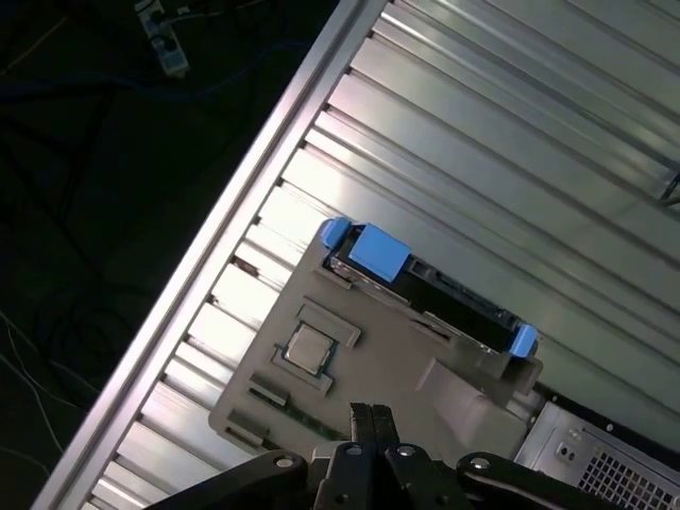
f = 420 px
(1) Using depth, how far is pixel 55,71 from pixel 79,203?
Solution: Around 382 mm, point to point.
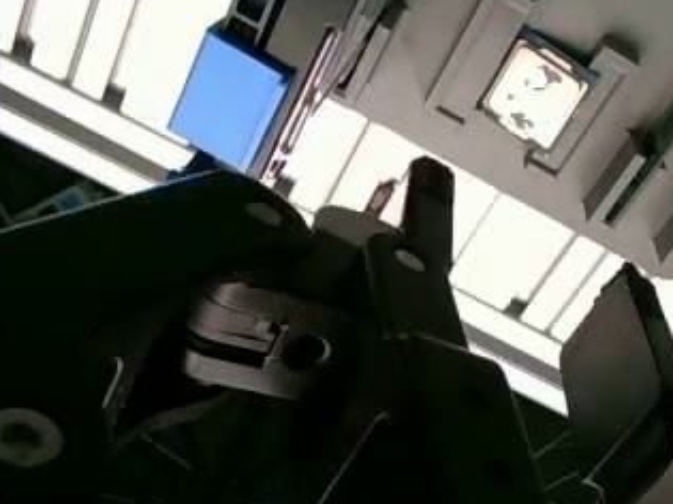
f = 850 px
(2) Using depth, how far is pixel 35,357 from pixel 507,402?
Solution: Around 46 mm, point to point.
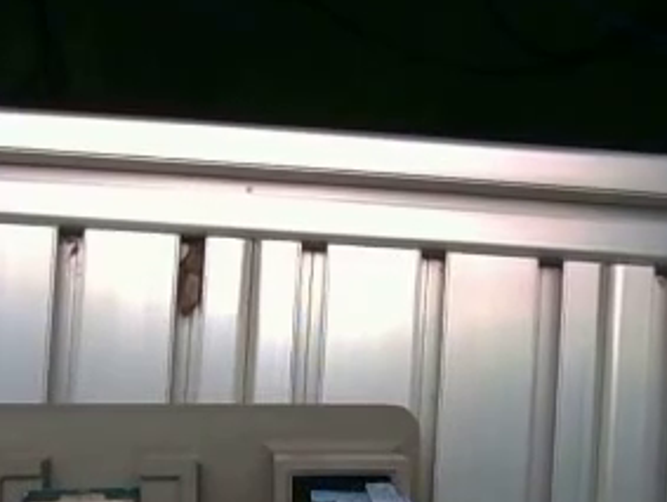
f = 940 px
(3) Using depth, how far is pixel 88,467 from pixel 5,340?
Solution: Around 52 mm, point to point.
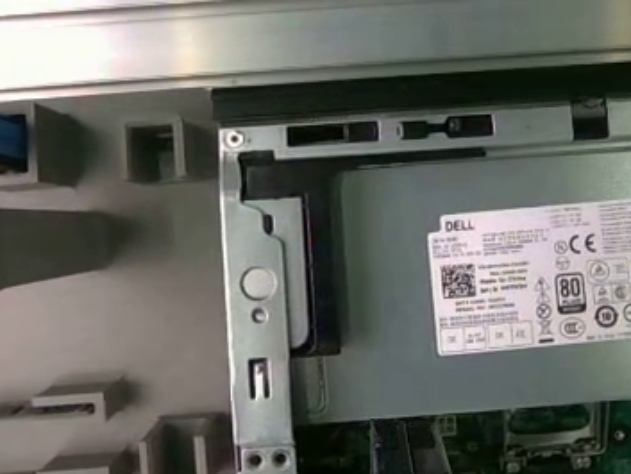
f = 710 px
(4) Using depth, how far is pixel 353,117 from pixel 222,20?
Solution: Around 198 mm, point to point.
